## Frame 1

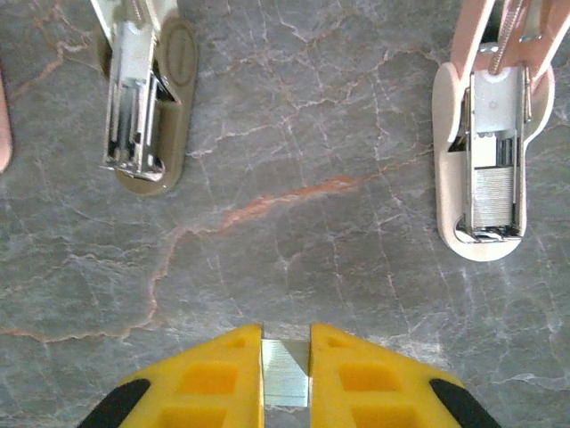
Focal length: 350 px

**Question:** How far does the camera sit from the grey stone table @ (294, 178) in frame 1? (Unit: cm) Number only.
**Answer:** 13.6

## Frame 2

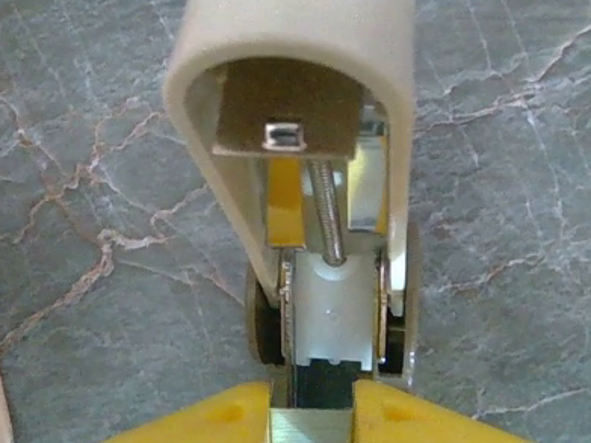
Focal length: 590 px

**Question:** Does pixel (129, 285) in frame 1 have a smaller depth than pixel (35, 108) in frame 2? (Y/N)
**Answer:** N

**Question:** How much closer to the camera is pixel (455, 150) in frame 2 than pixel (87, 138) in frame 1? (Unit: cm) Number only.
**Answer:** 4.0

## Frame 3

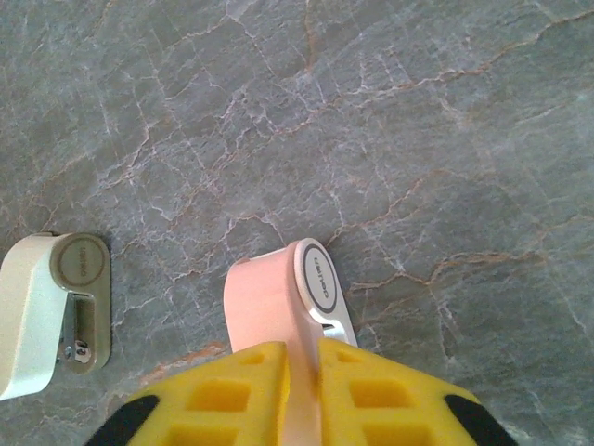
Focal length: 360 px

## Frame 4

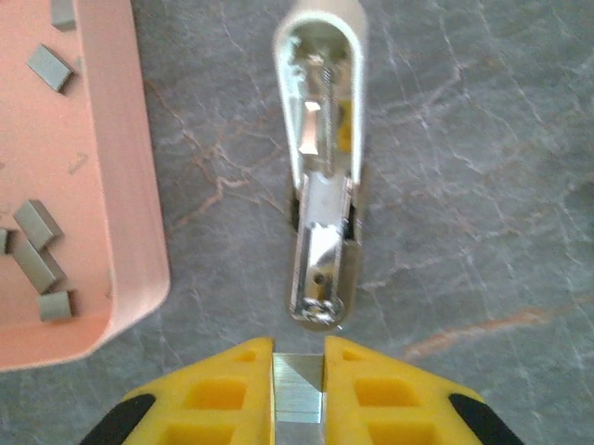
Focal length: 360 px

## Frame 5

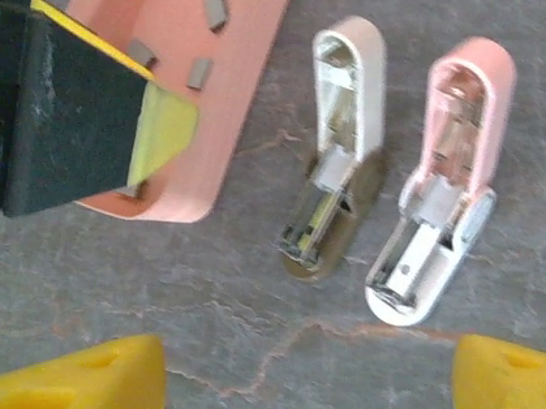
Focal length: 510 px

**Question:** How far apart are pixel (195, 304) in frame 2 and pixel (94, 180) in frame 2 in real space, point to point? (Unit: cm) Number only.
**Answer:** 3.3

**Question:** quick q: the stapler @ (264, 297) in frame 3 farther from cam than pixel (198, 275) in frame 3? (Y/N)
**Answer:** N

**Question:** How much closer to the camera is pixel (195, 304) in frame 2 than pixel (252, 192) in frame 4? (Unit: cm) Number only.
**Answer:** 3.3

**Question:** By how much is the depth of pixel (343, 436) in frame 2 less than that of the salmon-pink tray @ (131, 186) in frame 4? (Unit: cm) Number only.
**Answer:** 4.4

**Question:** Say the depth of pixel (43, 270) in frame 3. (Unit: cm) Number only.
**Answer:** 14.3

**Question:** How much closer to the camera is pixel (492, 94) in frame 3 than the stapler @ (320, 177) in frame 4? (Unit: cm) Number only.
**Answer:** 2.6

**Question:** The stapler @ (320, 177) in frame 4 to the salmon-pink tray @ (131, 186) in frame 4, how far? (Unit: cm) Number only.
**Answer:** 7.3

